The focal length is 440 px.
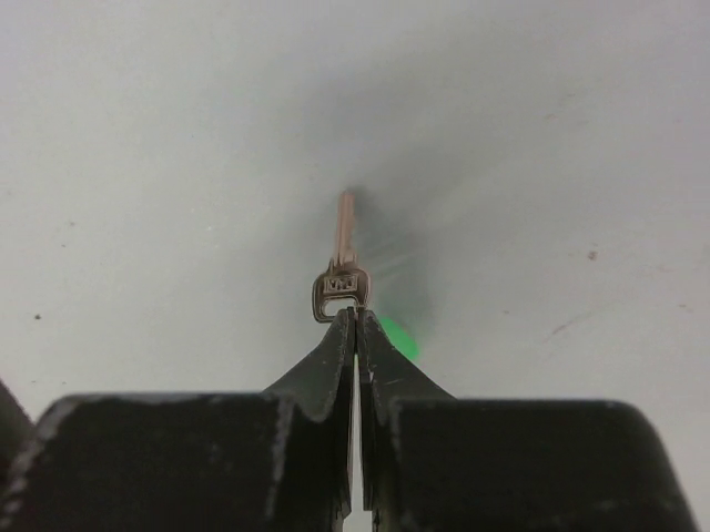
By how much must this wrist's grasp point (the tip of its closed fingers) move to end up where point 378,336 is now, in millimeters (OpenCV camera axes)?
(6, 1, -35)

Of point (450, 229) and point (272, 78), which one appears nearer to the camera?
point (272, 78)

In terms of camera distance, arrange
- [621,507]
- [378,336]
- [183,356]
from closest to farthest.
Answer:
[621,507] → [378,336] → [183,356]

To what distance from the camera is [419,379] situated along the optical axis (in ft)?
0.283

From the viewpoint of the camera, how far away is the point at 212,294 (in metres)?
0.170

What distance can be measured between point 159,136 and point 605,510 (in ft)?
0.546

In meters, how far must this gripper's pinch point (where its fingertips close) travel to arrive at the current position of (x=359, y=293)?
0.011

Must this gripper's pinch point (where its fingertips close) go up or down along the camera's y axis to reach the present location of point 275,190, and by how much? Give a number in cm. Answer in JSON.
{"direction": "up", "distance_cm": 4.7}

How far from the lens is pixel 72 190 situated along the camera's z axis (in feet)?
0.506

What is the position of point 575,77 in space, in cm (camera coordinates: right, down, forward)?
(8.7, -7.7, 17.3)

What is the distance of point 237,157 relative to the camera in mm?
160

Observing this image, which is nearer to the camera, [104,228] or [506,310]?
[104,228]

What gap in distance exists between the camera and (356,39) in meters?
0.157

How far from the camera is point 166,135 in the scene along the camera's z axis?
15.5 centimetres

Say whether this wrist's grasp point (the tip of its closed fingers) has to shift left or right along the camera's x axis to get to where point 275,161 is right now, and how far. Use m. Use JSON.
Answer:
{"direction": "left", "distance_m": 0.030}

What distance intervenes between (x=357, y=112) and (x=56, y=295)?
0.436 feet

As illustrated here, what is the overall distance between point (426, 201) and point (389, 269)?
3.2cm

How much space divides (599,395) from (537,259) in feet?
0.264

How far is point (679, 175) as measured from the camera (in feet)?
0.625

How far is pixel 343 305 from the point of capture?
164 mm

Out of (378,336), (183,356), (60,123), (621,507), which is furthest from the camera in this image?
(183,356)

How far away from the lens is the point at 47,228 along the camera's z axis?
156 mm

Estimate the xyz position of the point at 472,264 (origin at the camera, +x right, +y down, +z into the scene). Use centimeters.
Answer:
(4.8, -0.2, 18.4)

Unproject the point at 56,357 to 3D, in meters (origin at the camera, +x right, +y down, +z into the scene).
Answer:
(-0.118, 0.034, 0.167)

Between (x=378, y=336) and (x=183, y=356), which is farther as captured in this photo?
(x=183, y=356)

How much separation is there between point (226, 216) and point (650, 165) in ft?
0.592

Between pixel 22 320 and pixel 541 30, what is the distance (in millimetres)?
228
